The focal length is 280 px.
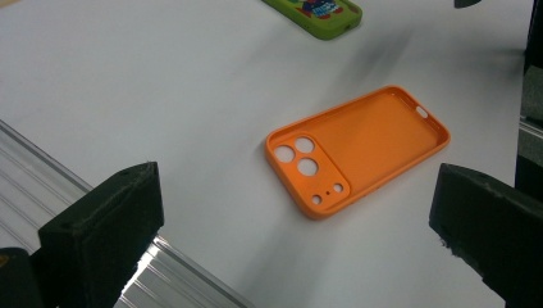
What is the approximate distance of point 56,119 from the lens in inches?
8.51

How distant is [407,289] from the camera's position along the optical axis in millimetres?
175

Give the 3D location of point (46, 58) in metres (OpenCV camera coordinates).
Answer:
(-0.204, -0.087, 0.250)

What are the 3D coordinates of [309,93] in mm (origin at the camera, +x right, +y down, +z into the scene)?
(35, -57, 259)

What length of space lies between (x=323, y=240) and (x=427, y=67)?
0.762 feet

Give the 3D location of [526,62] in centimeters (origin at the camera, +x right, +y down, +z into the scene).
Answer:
(30.6, -11.0, 33.1)

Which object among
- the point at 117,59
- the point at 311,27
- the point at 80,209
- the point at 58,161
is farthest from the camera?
the point at 311,27

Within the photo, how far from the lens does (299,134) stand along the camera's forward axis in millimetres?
230

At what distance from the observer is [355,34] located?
318 mm

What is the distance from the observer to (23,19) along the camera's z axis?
0.275 m

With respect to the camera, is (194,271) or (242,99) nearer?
(194,271)

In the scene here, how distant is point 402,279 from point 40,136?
0.276m

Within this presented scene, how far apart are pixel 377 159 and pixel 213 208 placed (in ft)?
0.439

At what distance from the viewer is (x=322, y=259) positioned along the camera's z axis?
0.587ft

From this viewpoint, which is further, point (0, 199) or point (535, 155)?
point (535, 155)

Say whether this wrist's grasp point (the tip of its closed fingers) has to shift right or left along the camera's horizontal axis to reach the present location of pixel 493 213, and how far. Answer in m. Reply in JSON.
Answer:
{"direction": "right", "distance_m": 0.046}

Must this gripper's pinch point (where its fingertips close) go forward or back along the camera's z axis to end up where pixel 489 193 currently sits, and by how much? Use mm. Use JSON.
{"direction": "back", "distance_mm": 44}

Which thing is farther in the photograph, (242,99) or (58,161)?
(242,99)

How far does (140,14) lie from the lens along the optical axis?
0.976ft

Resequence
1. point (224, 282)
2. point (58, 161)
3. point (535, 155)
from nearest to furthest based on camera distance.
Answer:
point (224, 282) < point (58, 161) < point (535, 155)

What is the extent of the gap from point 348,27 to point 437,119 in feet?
0.479

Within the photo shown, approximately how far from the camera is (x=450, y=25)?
35.0cm

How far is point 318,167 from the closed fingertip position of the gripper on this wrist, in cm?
10.4

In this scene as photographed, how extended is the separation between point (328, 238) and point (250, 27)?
0.237 metres

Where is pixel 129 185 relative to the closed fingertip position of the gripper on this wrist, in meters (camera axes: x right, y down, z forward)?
(-0.046, 0.001, -0.042)

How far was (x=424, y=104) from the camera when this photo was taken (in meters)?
0.268

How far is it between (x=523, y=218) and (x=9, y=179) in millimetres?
265
